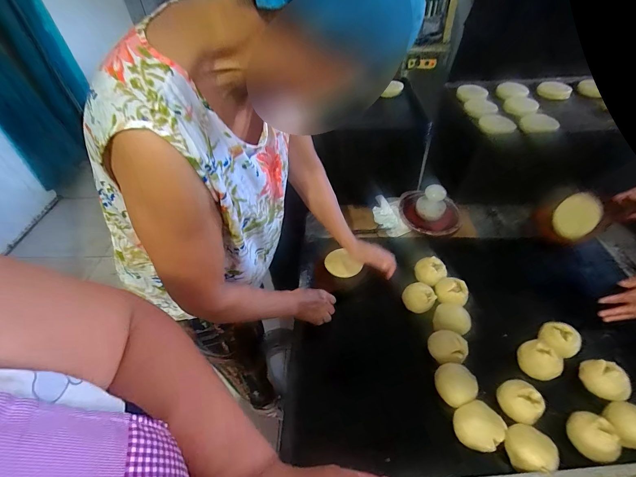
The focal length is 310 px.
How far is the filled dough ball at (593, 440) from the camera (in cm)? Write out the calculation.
Opposite edges: (571, 414), (617, 460)
Actual size ≈ 11.3 cm
Size in the image = sqrt((617 - 571)^2 + (460 - 414)^2) = 65 px
Depth = focal length * actual size / size in the image = 310 * 11.3 / 65 = 53.9 cm
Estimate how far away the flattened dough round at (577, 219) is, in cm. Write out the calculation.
Opposite edges: (551, 215), (603, 215)
Actual size ≈ 12.3 cm
Size in the image = 603 - 551 = 52 px
Depth = focal length * actual size / size in the image = 310 * 12.3 / 52 = 73.3 cm
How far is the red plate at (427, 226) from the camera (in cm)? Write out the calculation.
Opposite edges: (398, 207), (460, 221)
Actual size ≈ 19.4 cm
Size in the image = sqrt((460 - 398)^2 + (221 - 207)^2) = 64 px
Depth = focal length * actual size / size in the image = 310 * 19.4 / 64 = 94.0 cm
